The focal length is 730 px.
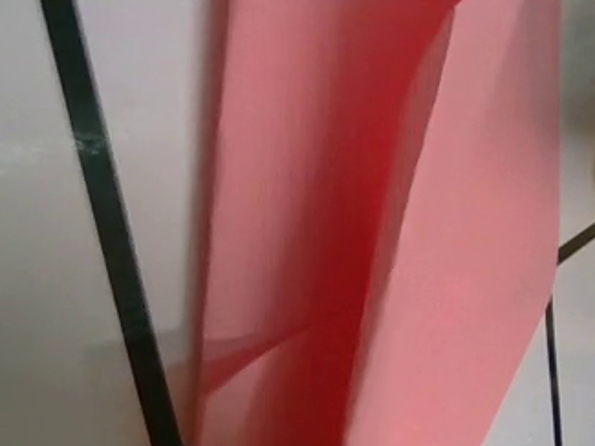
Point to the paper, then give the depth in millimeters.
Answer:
(363, 196), 104 millimeters

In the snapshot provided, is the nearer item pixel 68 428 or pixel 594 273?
pixel 68 428

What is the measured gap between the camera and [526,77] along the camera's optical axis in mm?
137

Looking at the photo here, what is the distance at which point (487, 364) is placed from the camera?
0.131m

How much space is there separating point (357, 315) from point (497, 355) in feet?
0.145

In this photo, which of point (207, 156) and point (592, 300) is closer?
point (207, 156)

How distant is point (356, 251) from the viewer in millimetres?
103

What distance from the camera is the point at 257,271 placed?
3.52 inches

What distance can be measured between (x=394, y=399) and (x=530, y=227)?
5.3 cm

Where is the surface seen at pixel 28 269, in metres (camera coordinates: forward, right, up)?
(0.070, -0.026, -0.005)

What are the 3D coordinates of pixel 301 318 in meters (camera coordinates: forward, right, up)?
(0.095, 0.001, -0.013)

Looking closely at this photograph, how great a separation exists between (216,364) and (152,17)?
40 millimetres

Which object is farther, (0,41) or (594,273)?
(594,273)

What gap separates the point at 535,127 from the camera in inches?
5.56

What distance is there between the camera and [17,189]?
6.9 centimetres

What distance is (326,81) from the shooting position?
0.319 feet

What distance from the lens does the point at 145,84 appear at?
3.13 inches

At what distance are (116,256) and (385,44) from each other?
52 millimetres
